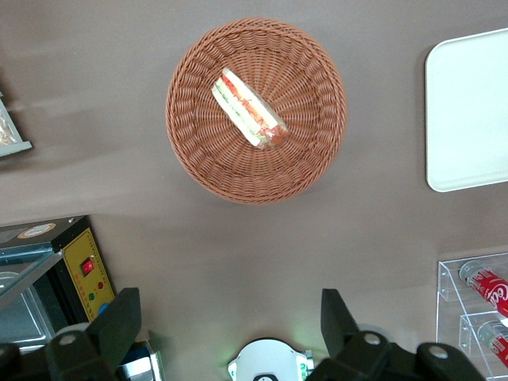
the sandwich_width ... 5.2 centimetres
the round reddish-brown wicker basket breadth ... 29.0 centimetres
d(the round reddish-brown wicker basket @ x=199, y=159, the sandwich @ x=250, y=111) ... 14.7 centimetres
